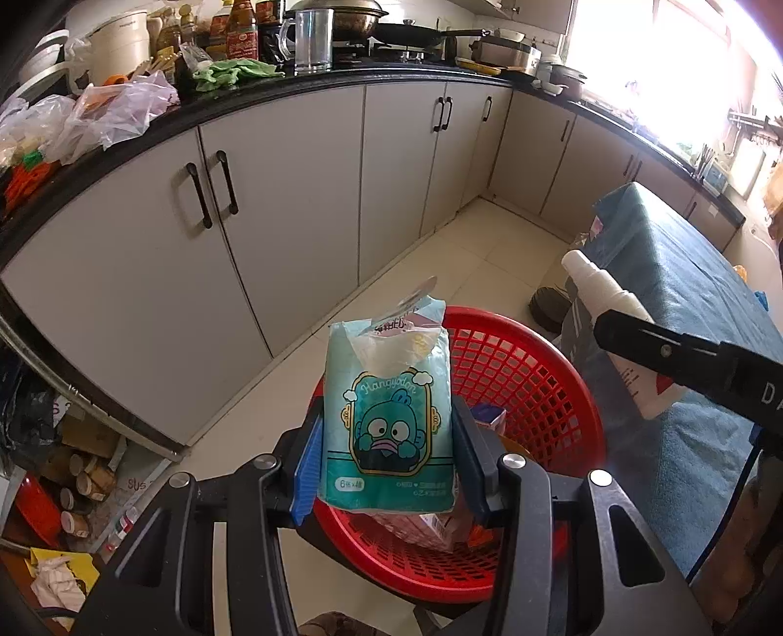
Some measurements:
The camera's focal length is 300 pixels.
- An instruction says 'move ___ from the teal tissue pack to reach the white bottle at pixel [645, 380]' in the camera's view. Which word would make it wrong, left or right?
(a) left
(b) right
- (a) left
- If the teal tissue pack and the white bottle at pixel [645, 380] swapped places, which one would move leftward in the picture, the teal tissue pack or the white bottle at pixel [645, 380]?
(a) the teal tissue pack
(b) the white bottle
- (b) the white bottle
